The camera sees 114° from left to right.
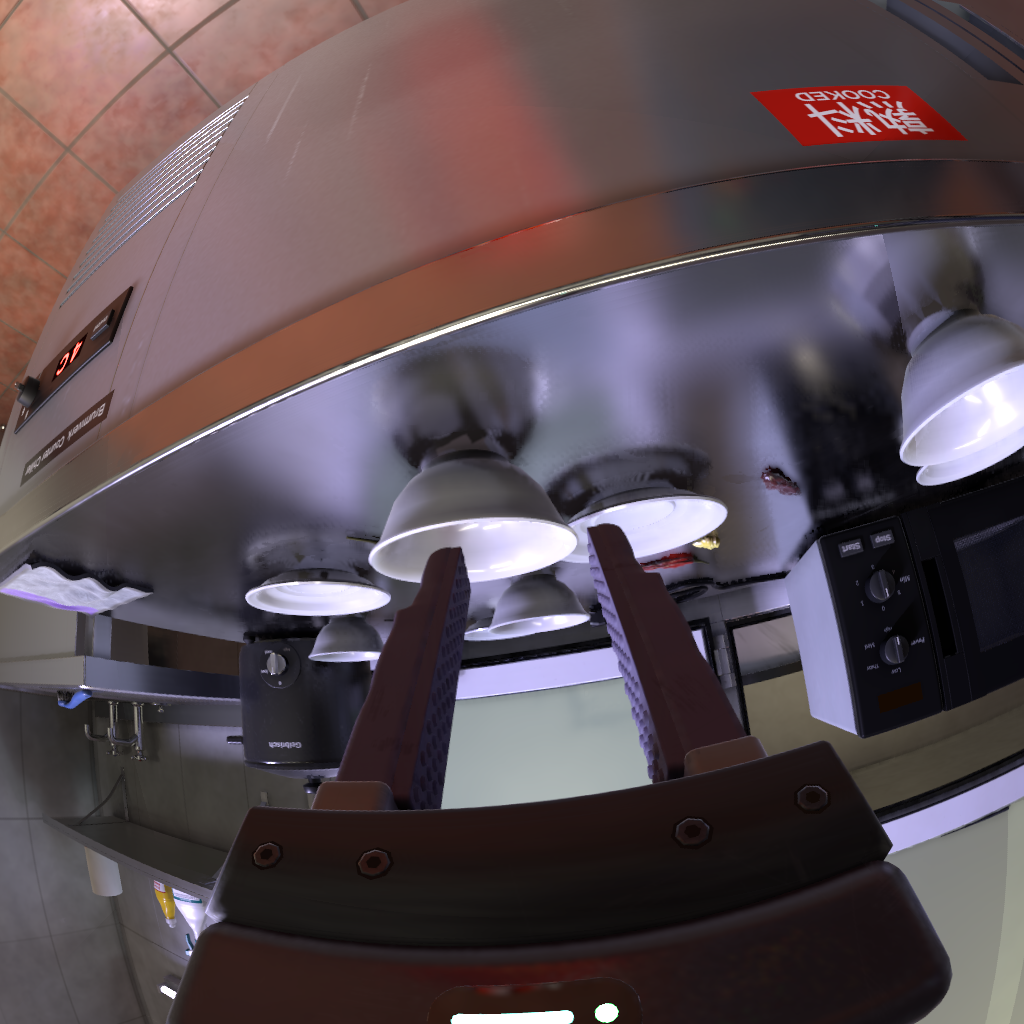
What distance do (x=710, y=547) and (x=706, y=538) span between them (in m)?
0.020

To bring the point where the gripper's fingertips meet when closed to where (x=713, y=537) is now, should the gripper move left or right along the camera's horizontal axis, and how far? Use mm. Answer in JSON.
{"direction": "right", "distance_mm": 202}

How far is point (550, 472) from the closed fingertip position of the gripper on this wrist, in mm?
153

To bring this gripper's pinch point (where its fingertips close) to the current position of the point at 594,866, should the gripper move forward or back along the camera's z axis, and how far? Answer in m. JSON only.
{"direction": "back", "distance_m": 0.121}

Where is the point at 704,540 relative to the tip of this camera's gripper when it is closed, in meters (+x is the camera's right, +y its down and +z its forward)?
(0.192, 0.014, 0.336)

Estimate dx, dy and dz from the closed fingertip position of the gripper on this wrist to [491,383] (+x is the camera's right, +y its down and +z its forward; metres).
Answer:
(-0.014, -0.071, 0.052)

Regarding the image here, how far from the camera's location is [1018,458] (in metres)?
0.411

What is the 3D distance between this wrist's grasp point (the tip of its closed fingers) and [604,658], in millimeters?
710

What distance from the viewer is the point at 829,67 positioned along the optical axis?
0.602 ft

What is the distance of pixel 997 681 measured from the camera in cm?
39.2

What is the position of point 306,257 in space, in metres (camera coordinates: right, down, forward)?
(-0.116, -0.143, 0.251)

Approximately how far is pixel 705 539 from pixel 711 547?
1.8 centimetres

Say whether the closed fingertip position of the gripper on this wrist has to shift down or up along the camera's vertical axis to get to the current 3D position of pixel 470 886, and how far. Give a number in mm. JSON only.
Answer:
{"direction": "down", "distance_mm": 25}

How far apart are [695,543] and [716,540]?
0.076 feet

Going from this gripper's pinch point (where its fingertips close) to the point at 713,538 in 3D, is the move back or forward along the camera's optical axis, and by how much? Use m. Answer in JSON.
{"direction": "forward", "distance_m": 0.334}

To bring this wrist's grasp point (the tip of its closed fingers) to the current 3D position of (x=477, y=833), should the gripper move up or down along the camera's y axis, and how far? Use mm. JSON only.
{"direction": "down", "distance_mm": 23}

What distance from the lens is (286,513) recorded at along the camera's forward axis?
12.59 inches

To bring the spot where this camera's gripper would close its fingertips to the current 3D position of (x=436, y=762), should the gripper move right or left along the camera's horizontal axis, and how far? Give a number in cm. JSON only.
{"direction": "left", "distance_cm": 1.9}

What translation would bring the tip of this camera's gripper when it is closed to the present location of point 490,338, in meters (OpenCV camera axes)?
(-0.013, -0.082, 0.024)

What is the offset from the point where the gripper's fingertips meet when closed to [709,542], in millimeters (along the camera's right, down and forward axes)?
(196, 16, 331)
